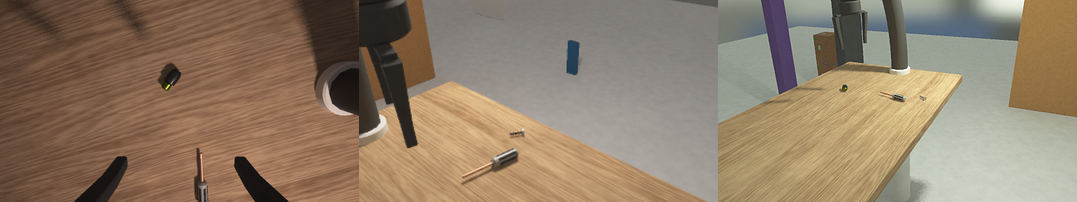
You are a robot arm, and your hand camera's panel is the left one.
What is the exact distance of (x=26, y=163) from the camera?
1.165 ft

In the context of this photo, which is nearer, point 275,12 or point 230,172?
point 275,12

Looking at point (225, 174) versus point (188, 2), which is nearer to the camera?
point (188, 2)

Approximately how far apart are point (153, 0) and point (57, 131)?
0.904 ft

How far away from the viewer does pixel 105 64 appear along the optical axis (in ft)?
1.049

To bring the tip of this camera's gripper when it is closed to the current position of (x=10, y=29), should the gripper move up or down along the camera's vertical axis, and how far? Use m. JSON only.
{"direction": "up", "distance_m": 0.167}

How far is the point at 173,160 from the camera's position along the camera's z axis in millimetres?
360

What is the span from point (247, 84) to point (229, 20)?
0.357 feet

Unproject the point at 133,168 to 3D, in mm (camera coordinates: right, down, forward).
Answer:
(-86, 126, 362)

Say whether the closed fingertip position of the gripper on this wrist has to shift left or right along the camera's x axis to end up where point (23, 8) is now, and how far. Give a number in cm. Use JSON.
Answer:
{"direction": "left", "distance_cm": 24.1}

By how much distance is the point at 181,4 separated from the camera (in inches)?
11.91

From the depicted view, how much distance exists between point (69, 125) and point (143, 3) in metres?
0.241

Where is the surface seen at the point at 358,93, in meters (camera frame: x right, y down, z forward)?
(0.245, -0.010, 0.266)

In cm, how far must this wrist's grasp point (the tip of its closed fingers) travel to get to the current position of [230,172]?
23.3

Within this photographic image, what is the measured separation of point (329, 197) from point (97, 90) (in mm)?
488

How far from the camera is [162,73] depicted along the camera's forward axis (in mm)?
325

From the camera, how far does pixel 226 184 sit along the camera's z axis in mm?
374

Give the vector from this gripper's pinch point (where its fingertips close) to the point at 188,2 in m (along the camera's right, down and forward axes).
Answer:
(0.013, -0.209, 0.130)

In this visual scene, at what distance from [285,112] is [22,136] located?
0.469 metres

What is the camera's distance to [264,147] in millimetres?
359

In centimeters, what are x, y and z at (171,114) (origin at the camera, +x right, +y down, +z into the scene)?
(-1.3, 2.3, 34.1)

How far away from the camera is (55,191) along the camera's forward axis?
0.369 metres

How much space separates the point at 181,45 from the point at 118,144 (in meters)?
0.206

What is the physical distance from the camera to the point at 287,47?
32.0 cm
